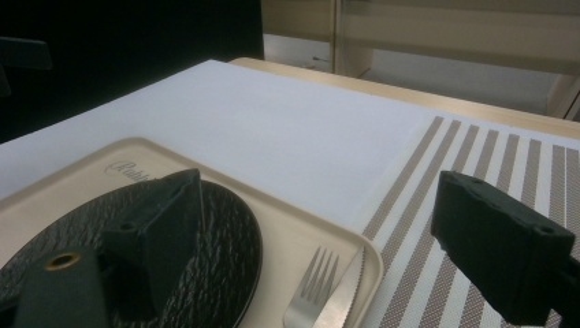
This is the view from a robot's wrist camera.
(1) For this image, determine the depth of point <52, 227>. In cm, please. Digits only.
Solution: 27.2
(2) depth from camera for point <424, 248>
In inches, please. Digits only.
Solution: 10.0
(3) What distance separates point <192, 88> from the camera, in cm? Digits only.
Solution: 55.2
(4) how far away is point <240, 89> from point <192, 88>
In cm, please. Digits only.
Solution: 9.2
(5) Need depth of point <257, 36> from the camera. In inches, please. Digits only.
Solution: 53.7
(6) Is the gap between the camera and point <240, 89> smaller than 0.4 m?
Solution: Nope
